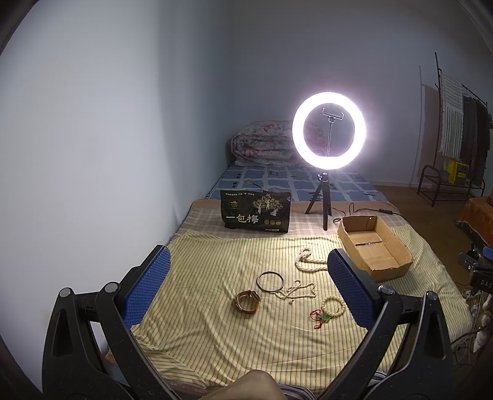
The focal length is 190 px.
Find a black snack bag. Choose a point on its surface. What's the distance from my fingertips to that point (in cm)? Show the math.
Where the fingertips would meet: at (246, 244), depth ≈ 13.1 cm
Black snack bag: at (256, 215), depth ≈ 65.0 cm
Ahead = object depth − fingertip depth = 65.0 − 13.1 = 51.9 cm
Right of the fingertips ≈ 3.2 cm
Down from the fingertips ≈ 3.8 cm
Total distance = √(ahead² + right² + down²) = √(51.9² + 3.2² + 3.8²) = 52.1 cm
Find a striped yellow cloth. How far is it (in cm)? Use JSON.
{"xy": [197, 277], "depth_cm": 46.7}
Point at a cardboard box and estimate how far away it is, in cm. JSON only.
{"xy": [391, 246], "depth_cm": 47.4}
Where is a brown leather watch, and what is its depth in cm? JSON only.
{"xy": [246, 302], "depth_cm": 40.1}
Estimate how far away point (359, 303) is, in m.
0.064
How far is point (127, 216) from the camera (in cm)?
42.0
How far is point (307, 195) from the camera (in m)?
0.967
